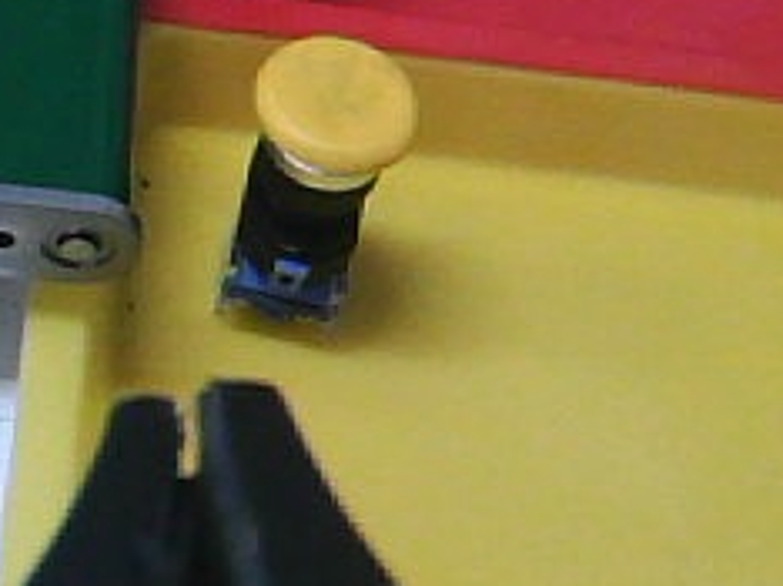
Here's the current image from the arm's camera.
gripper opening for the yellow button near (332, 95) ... 3.6 centimetres.
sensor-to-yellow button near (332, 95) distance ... 36.5 centimetres.
